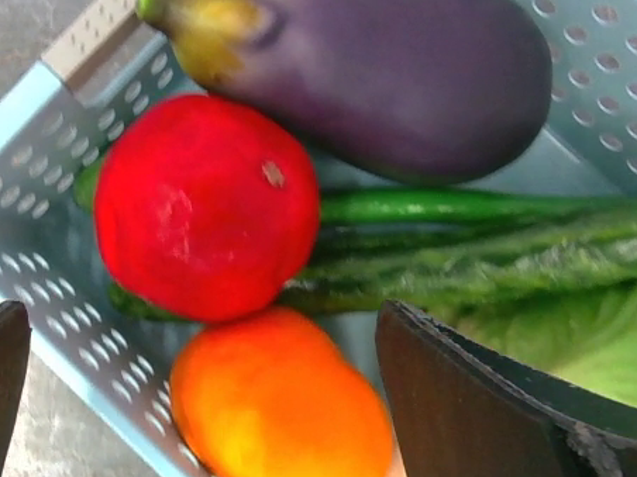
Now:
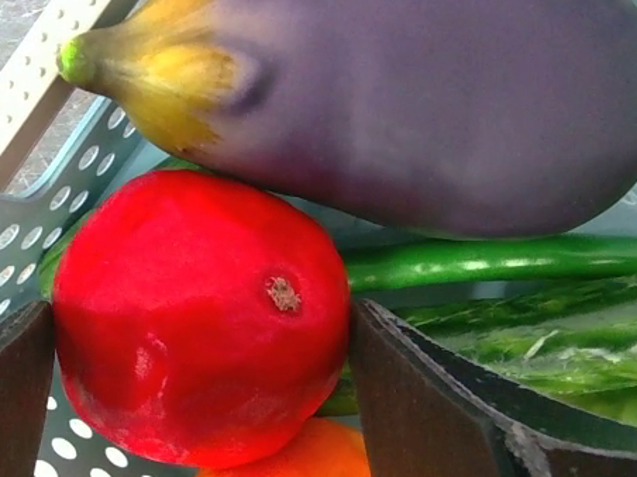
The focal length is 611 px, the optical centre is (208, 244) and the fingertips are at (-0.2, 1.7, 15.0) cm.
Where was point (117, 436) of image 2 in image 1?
[142, 271]
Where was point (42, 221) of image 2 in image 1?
[90, 135]
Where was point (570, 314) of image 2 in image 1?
[476, 238]
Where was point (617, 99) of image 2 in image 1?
[516, 79]
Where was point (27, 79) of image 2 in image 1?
[114, 8]
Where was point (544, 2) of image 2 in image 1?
[476, 10]
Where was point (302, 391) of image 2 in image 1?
[282, 248]
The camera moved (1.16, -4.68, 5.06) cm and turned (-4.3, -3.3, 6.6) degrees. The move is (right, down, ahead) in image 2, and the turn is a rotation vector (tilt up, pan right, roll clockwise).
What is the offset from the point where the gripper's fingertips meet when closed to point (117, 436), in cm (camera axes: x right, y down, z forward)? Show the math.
Match in image 1: (142, 271)
Lens distortion: small
Corrected for the turn = (142, 271) rotated by (4.3, 3.3, -6.6) degrees = (178, 231)
Disparity in y = 231 - 436 = -205 px
Pixels from centre = 231 - 244 = -13 px
Depth = (focal length * move down - pixels from centre * move ahead) / disparity = (611 * (-4.68) - (-13) * 5.06) / (-205) = (-2859.48 - (-65.78)) / (-205) = -2793.7 / (-205) = 13.6 cm
Right of the camera = (x - centre x) * depth / focal length = (117 - 208) * 13.6 / 611 = -2.0 cm
Down from the camera = (y - centre y) * depth / focal length = (436 - 244) * 13.6 / 611 = 4.3 cm
From the fingertips = (right, down, depth) - fingertips = (-2.0, 4.3, 13.6) - (-0.2, 1.7, 15.0) = (-1.8, 2.6, -1.4) cm
Between the fingers? maybe
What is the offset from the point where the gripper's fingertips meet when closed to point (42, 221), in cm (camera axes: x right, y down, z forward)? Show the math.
Match in image 1: (90, 135)
Lens distortion: small
Corrected for the turn = (90, 135) rotated by (4.3, 3.3, -6.6) degrees = (110, 101)
Disparity in y = 101 - 221 = -120 px
Pixels from centre = 101 - 244 = -143 px
Depth = (focal length * move down - pixels from centre * move ahead) / disparity = (611 * (-4.68) - (-143) * 5.06) / (-120) = (-2859.48 - (-723.58)) / (-120) = -2135.9 / (-120) = 17.8 cm
Right of the camera = (x - centre x) * depth / focal length = (42 - 208) * 17.8 / 611 = -4.8 cm
Down from the camera = (y - centre y) * depth / focal length = (221 - 244) * 17.8 / 611 = -0.7 cm
From the fingertips = (right, down, depth) - fingertips = (-4.8, -0.7, 17.8) - (-0.2, 1.7, 15.0) = (-4.6, -2.4, 2.8) cm
Between the fingers? no
